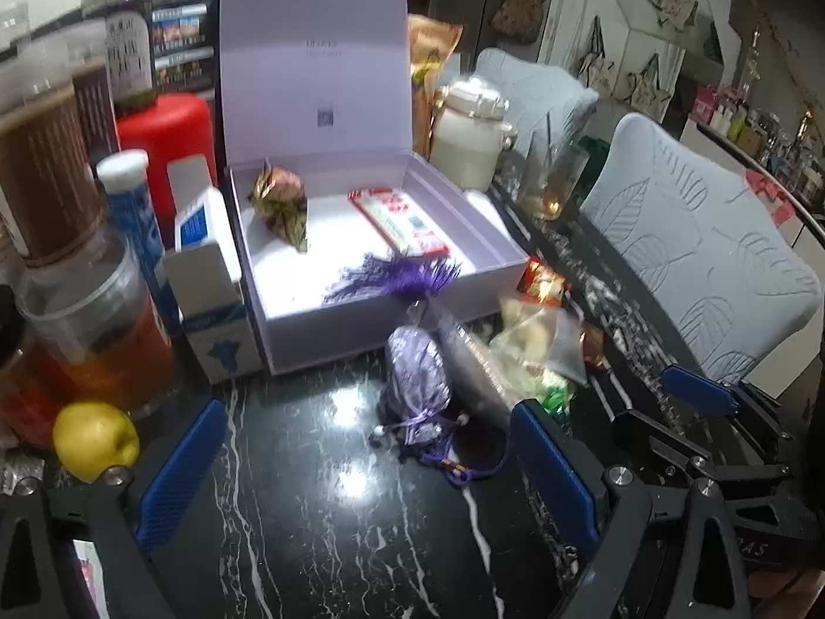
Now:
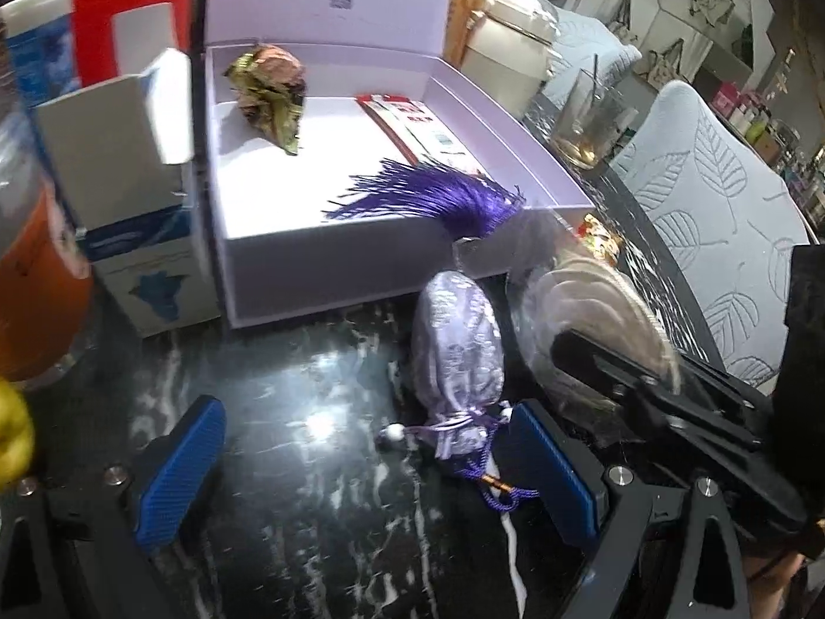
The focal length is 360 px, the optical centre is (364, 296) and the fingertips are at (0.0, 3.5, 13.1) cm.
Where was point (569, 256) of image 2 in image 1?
[510, 303]
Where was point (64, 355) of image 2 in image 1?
[159, 395]
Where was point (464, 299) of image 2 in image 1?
[411, 343]
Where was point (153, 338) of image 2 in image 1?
[219, 384]
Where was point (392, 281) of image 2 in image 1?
[375, 338]
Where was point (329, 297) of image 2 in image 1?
[334, 351]
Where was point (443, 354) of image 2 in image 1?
[400, 378]
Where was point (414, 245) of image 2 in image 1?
[384, 313]
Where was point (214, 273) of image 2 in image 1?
[257, 341]
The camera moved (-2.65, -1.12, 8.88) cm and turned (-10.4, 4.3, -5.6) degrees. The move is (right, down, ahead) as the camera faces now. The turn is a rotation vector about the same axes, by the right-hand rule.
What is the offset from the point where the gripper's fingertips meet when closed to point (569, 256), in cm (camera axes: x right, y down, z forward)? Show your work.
Match in image 1: (510, 303)
Lens distortion: too large to triangulate
Depth by eye ≈ 15.4 cm
Right of the camera ≈ 10.0 cm
Down from the camera ≈ -1.9 cm
Offset = (right, down, depth) − fingertips = (10.0, -1.9, 15.4) − (0.0, 3.5, 13.1) = (10.0, -5.4, 2.3) cm
Between the fingers? no
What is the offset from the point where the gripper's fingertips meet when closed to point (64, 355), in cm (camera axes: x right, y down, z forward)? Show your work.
Match in image 1: (159, 395)
Lens distortion: too large to triangulate
Depth by eye ≈ 11.7 cm
Right of the camera ≈ -13.3 cm
Down from the camera ≈ 2.6 cm
Offset = (right, down, depth) − fingertips = (-13.3, 2.6, 11.7) − (0.0, 3.5, 13.1) = (-13.3, -0.9, -1.4) cm
Between the fingers? no
